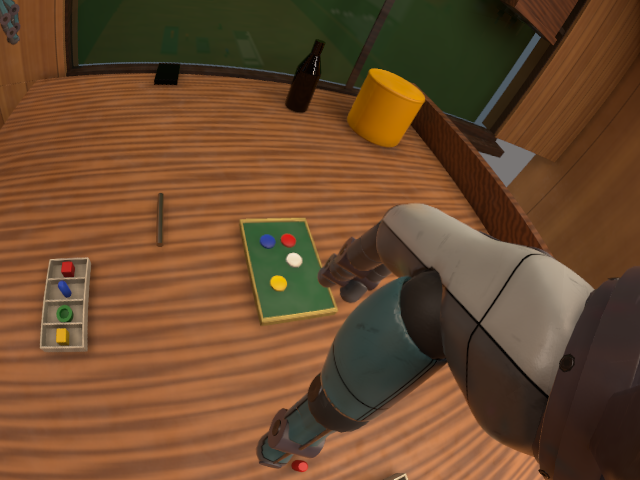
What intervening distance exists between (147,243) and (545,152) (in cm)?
245.3

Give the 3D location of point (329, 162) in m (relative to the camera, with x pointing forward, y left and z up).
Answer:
(0.740, -0.023, 0.188)

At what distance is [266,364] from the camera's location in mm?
404

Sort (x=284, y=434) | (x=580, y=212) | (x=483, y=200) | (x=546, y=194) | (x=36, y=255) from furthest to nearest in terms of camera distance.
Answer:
(x=546, y=194) → (x=580, y=212) → (x=483, y=200) → (x=36, y=255) → (x=284, y=434)

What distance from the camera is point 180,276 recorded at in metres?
0.436

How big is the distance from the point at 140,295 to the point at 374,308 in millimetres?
408

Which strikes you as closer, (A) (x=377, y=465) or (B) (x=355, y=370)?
(B) (x=355, y=370)

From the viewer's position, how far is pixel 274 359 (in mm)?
412

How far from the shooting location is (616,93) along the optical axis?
1.358 m

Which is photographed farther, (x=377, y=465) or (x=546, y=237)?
(x=546, y=237)

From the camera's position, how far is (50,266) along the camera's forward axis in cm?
34.1

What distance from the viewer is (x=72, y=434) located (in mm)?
243

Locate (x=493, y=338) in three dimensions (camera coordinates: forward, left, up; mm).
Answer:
(65, -42, -24)

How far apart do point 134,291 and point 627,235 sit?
8.780 ft

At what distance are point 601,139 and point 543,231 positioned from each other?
0.914 metres

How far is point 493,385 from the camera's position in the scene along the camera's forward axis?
0.201 ft

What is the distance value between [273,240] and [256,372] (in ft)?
0.716

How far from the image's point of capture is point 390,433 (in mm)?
393

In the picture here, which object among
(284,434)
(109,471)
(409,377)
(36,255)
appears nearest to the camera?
(409,377)

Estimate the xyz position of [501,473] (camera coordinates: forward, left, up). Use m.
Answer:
(0.384, -0.330, -0.424)

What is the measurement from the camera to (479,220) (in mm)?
840

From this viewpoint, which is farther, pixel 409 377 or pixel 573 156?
pixel 573 156

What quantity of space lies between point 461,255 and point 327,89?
110.4cm
